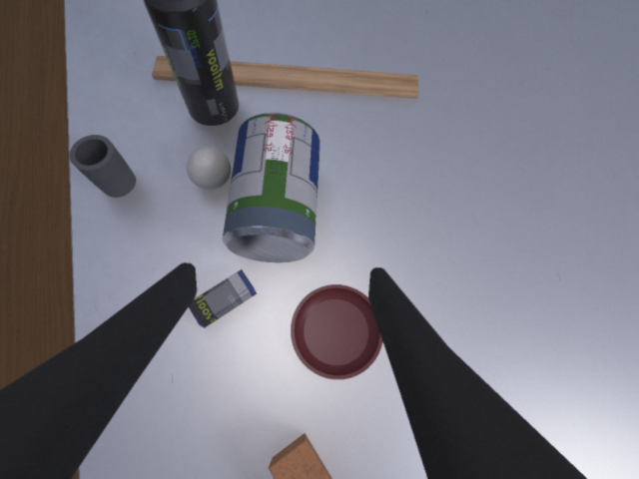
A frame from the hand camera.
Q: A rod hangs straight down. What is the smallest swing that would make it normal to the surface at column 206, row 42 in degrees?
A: Around 90°.
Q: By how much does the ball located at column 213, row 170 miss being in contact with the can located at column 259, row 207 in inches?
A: Around 0.4 inches.
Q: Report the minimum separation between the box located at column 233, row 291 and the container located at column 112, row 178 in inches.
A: Around 5.1 inches.
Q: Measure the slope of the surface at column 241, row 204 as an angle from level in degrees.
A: Around 34°.
